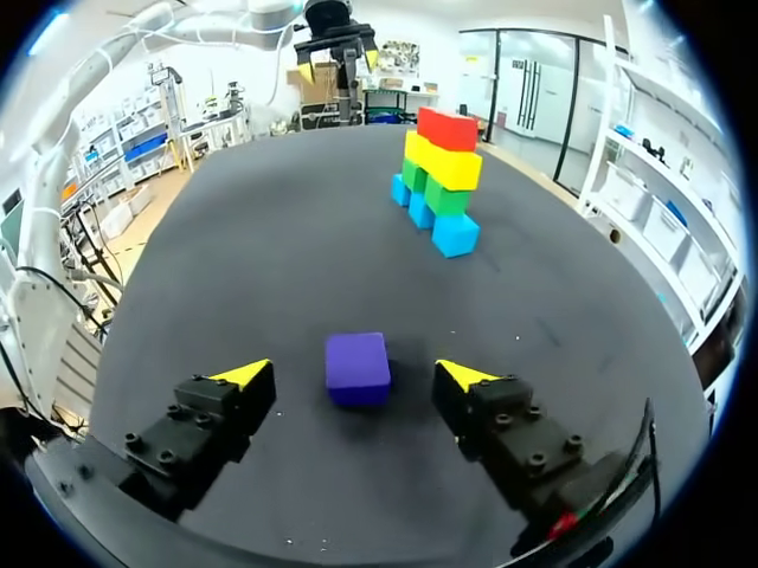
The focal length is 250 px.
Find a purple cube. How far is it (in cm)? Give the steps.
Position in the image: (357, 355)
Edge pixels: (326, 369), (389, 369)
Apparent size = 389 - 326 = 63 px
Actual size ≈ 2.9 cm
Distance = focal length · actual size / apparent size = 250 · 2.9 / 63 = 11.5 cm
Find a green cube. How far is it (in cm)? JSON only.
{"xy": [448, 204], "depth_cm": 20.4}
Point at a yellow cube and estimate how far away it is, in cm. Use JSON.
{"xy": [456, 170], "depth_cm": 17.9}
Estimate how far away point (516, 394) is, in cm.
6.2
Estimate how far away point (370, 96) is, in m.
3.428
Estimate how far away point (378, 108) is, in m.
3.482
